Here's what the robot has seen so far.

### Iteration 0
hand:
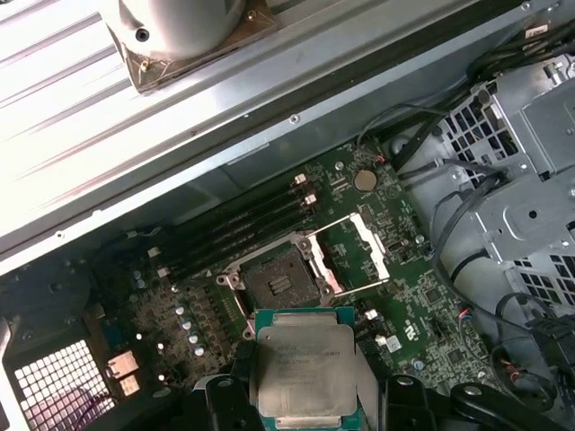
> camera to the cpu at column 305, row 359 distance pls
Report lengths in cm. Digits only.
15.4
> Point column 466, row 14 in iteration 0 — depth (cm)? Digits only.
18.7

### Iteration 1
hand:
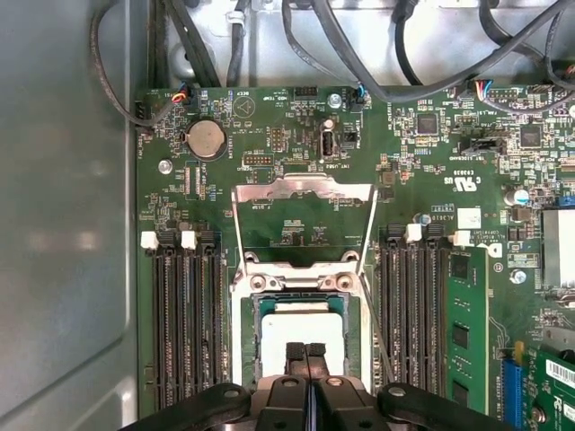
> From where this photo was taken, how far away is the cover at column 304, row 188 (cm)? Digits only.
19.0
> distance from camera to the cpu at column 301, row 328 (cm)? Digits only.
18.7
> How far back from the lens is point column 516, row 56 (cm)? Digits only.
21.0
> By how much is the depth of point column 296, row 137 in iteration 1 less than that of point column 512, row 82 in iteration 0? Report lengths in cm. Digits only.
5.7
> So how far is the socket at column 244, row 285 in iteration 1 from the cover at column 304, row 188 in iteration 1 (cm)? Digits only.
6.2
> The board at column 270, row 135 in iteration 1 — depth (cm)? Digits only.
19.8
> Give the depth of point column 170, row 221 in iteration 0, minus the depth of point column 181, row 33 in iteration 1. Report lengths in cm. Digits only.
12.0
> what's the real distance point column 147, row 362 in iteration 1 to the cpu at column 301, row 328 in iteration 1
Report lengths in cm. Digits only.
8.8
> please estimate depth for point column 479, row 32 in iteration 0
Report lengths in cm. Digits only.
18.6
